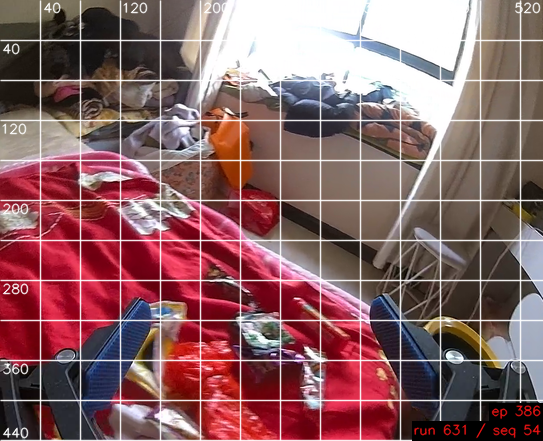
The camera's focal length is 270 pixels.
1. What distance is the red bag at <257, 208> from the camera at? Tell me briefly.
The camera is 59.5 in from the red bag at <257, 208>.
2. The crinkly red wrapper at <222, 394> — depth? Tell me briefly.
7.4 in.
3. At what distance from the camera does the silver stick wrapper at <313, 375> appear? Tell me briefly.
9.7 in, roughly.
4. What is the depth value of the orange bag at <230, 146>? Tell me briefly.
I'd say 55.9 in.
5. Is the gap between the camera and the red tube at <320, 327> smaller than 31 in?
yes
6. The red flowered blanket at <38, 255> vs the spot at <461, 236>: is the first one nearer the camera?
yes
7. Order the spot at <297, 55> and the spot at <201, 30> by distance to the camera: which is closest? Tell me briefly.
I'd say the spot at <201, 30>.
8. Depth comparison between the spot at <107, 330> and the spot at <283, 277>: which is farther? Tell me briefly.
The more distant is the spot at <283, 277>.
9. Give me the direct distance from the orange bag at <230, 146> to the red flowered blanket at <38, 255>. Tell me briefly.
About 49.4 in apart.
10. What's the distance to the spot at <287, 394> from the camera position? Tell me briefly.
Close to 9.3 in.
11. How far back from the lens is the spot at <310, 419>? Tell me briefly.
I'd estimate 7.7 in.
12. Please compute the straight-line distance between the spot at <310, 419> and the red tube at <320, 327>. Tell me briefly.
About 5.2 in.
